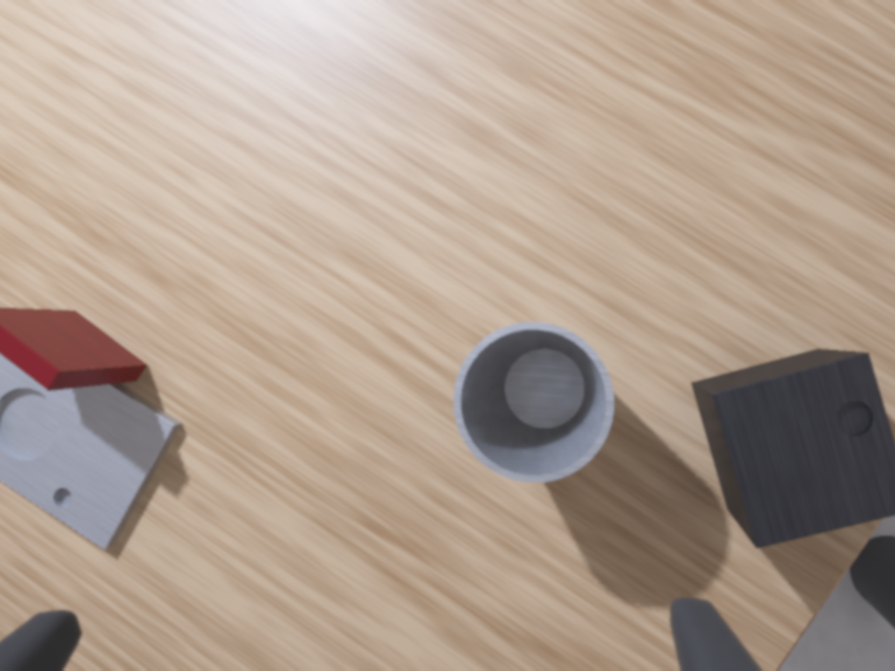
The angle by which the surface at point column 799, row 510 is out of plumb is 90 degrees.
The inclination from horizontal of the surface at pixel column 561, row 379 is 0 degrees.
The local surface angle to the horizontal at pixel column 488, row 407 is 83 degrees.
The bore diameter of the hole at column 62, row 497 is 0.011 m.
